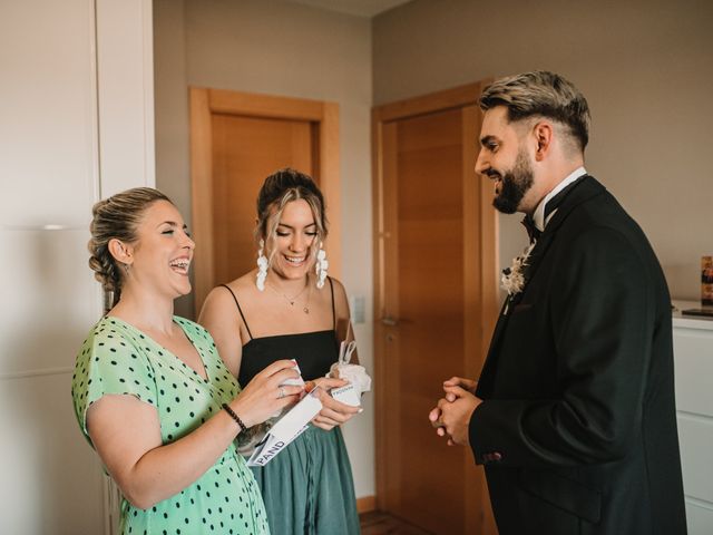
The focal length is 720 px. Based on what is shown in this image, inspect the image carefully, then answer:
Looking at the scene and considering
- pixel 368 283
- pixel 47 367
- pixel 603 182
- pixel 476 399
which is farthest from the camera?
pixel 368 283

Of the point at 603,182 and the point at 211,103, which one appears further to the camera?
the point at 211,103

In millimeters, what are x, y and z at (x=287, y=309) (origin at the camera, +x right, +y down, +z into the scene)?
(-230, 140, 2424)

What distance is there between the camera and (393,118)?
4008mm

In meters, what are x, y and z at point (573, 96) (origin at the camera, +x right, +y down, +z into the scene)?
(0.48, -0.38, 1.61)

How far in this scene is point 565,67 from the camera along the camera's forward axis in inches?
121

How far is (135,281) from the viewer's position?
1.63m

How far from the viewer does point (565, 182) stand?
1.61 metres

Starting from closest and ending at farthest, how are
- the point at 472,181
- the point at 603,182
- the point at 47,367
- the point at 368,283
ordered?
the point at 47,367 → the point at 603,182 → the point at 472,181 → the point at 368,283

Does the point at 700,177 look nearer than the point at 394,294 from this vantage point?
Yes

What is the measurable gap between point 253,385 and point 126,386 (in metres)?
0.27

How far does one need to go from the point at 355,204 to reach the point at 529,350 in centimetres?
265

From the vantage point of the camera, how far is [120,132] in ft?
8.08

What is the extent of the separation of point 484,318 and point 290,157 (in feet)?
4.55

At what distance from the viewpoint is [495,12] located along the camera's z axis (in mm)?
3391

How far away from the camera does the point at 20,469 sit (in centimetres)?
232

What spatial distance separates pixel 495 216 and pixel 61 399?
2040 mm

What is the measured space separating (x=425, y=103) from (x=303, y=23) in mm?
788

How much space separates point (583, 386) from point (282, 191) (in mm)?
1289

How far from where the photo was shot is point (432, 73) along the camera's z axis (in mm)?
3762

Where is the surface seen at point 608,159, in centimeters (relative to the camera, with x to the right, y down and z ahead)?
(102, -43, 291)

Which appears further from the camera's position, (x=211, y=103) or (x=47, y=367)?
(x=211, y=103)

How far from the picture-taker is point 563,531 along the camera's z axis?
1.53 meters
